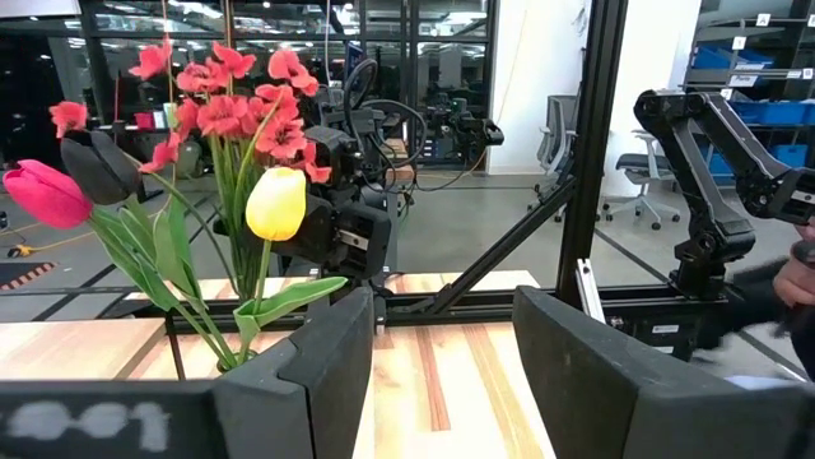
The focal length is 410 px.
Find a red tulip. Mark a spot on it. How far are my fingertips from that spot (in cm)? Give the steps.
Where the fingertips would meet: pixel (448, 305), depth ≈ 11.0 cm
Red tulip: pixel (43, 190), depth ≈ 25.1 cm
Ahead = object depth − fingertip depth = 25.1 − 11.0 = 14.1 cm
Right of the fingertips ≈ -23.5 cm
Down from the fingertips ≈ -4.5 cm
Straight-line distance = √(ahead² + right² + down²) = √(14.1² + (-23.5)² + (-4.5)²) = 27.8 cm
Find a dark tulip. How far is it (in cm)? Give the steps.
Pixel: (103, 171)
Edges: (76, 181), (119, 148)
Apparent size = √((119 − 76)² + (181 − 148)²) = 54 px
Real size ≈ 3.3 cm
Depth = focal length × real size / apparent size = 410 × 3.3 / 54 = 25.1 cm
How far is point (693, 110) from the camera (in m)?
0.63
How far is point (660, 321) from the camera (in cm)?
68.6
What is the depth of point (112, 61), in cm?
386.4
